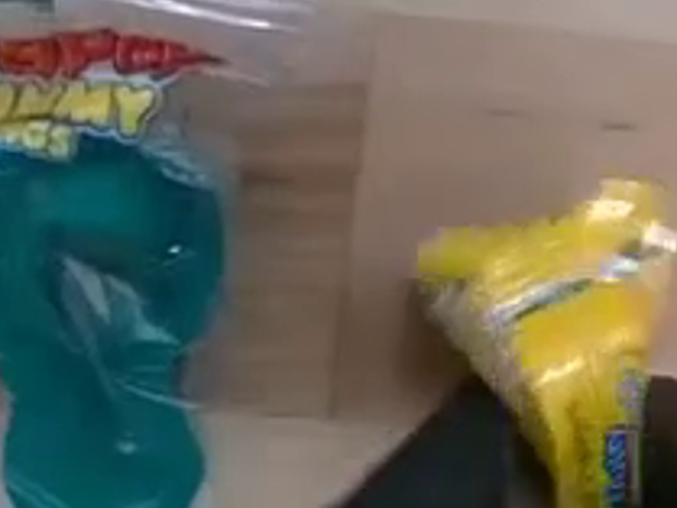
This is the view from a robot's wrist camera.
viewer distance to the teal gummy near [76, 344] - 97 mm
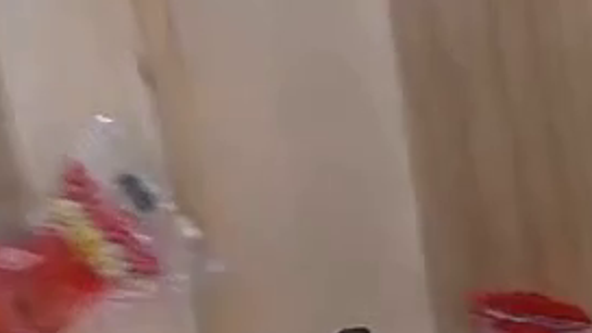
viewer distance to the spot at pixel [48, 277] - 166 mm
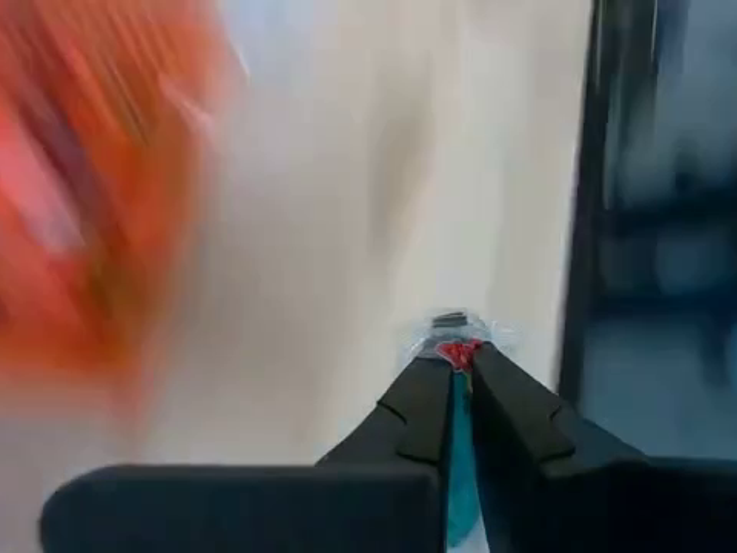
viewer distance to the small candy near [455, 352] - 97 mm
